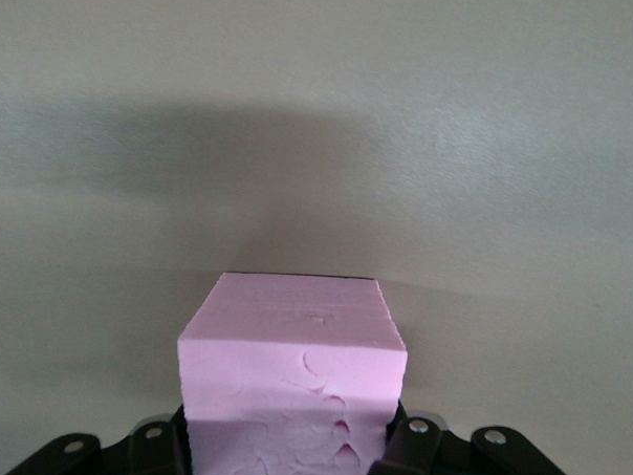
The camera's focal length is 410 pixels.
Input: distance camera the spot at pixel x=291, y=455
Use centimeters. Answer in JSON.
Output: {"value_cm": 11.5}
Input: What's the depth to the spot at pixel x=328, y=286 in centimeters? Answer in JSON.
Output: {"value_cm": 15.2}
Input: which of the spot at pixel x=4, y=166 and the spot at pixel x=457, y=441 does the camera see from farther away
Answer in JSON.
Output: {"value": "spot at pixel x=4, y=166"}
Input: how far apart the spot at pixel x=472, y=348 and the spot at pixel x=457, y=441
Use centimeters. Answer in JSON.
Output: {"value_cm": 6.5}
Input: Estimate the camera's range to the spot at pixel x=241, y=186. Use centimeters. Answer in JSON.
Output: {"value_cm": 15.9}
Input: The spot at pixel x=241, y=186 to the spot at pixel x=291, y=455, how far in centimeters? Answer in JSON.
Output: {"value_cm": 9.6}
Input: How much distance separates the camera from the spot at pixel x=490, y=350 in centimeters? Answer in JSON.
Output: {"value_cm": 17.1}
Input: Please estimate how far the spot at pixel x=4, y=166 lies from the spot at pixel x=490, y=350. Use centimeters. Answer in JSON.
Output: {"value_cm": 21.1}
